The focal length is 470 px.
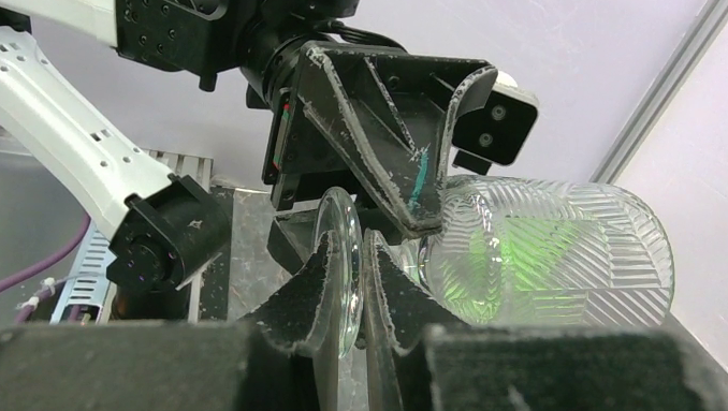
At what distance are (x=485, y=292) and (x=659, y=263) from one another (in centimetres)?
6.2

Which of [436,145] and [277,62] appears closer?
[436,145]

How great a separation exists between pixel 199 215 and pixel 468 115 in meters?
0.239

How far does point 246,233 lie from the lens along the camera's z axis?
0.604 meters

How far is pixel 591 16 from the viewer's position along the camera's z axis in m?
0.707

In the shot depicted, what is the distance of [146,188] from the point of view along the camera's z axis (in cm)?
37.3

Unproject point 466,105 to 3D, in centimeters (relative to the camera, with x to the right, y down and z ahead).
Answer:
(4.8, -4.7, 21.5)

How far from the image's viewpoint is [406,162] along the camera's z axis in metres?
0.158

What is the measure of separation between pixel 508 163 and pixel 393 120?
0.129 metres

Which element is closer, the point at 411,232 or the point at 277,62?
the point at 411,232

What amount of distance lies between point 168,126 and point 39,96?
1.033 feet

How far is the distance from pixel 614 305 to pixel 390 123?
0.098 metres

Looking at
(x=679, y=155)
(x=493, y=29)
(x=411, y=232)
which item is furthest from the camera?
(x=679, y=155)

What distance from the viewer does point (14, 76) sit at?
35.2 centimetres

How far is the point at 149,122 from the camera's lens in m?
0.661

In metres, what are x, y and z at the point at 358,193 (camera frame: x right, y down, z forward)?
(-0.003, -0.006, 0.236)

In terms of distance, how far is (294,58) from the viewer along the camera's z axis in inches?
9.50

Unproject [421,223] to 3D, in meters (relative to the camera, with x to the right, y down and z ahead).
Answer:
(0.017, 0.005, 0.138)

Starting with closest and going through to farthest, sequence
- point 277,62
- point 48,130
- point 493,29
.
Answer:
point 277,62 → point 48,130 → point 493,29

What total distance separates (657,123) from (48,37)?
964mm

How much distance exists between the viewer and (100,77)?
24.03 inches

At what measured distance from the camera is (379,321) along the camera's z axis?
7.9 cm
